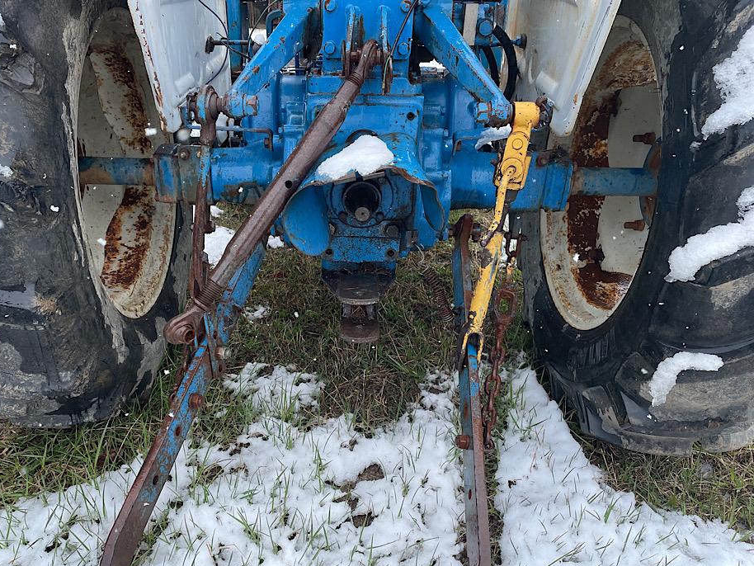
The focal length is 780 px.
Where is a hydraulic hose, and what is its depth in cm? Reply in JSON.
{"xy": [508, 61], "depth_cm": 209.3}
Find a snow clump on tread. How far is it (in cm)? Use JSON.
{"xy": [676, 369], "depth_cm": 150.1}
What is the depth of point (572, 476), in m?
1.783
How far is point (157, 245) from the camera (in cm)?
204.6
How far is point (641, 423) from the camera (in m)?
1.592
